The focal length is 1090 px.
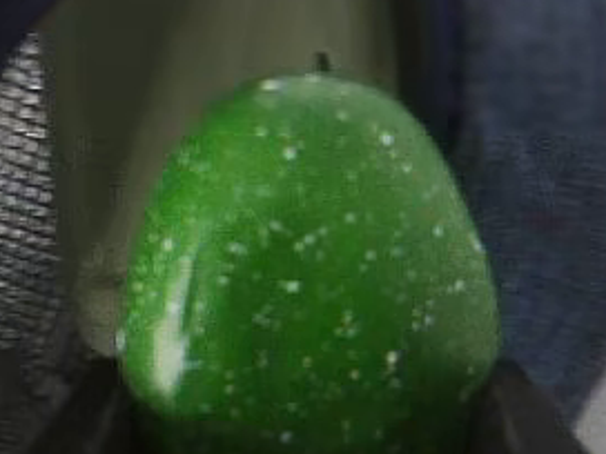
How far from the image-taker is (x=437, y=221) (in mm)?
105

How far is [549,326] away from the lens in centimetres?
16.5

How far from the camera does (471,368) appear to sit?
10.6cm

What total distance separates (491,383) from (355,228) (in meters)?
0.023

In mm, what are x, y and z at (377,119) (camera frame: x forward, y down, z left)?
(108, -11, -7)

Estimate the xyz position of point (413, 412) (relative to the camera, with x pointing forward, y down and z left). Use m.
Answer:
(0.101, 0.017, -0.010)

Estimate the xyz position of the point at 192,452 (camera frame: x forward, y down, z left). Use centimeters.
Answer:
(10.0, 2.1, 1.0)

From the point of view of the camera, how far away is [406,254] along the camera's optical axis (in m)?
0.101

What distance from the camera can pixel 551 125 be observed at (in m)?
0.159

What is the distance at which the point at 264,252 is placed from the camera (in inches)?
3.84

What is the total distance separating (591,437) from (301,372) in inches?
6.99

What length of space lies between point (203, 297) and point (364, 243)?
0.050 feet

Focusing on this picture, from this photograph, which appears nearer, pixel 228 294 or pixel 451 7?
pixel 228 294

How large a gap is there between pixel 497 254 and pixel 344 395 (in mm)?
64

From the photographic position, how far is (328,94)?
0.108 m

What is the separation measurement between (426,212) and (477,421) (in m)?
0.021

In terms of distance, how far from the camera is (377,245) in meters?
0.100

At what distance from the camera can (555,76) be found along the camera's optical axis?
159mm

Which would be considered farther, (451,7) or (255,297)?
(451,7)
